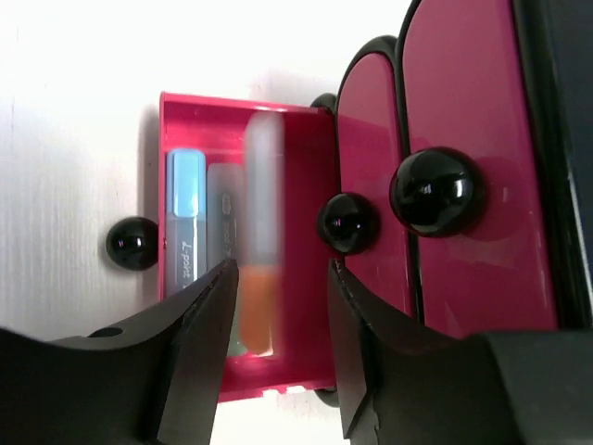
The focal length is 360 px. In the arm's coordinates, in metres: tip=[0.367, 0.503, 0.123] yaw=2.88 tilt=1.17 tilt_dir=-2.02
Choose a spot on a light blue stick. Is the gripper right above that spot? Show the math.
Light blue stick: at (185, 222)
Spot straight below the gripper: (225, 286)
Offset right in the picture ≈ -0.031 m
Offset up in the picture ≈ 0.033 m
Picture right, in the arm's axes = (cos(yaw), sin(yaw)) = (cos(2.88), sin(2.88)) = (-0.966, 0.259)
Picture up, in the arm's axes = (-sin(yaw), cos(yaw)) = (-0.259, -0.966)
Move = offset right · picture right + offset up · picture up = -0.031 · (-0.966, 0.259) + 0.033 · (-0.259, -0.966) = (0.021, -0.040) m
Goal = tip + move = (0.367, 0.503) + (0.021, -0.040) = (0.388, 0.463) m
Distance to move = √(0.021² + (-0.040)²) = 0.045 m
Lined up (within 0.02 m)? 0.045 ≥ 0.02, so no
